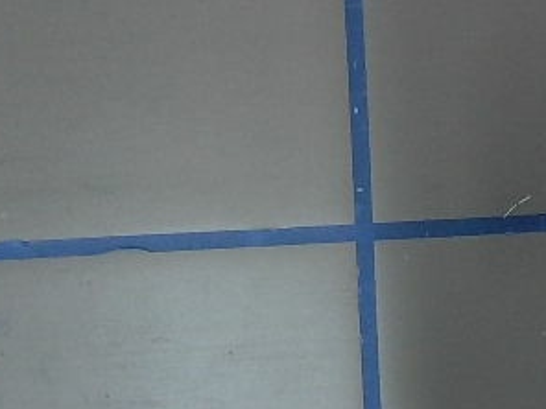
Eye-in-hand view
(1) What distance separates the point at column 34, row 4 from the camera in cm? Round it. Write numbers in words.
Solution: forty-nine centimetres
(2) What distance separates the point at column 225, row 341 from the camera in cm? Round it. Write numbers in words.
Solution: forty-nine centimetres
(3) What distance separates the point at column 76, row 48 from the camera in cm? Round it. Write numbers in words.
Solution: forty-nine centimetres
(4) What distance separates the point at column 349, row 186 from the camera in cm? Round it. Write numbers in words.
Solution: forty-seven centimetres
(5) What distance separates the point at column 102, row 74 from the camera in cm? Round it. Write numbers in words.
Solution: forty-nine centimetres
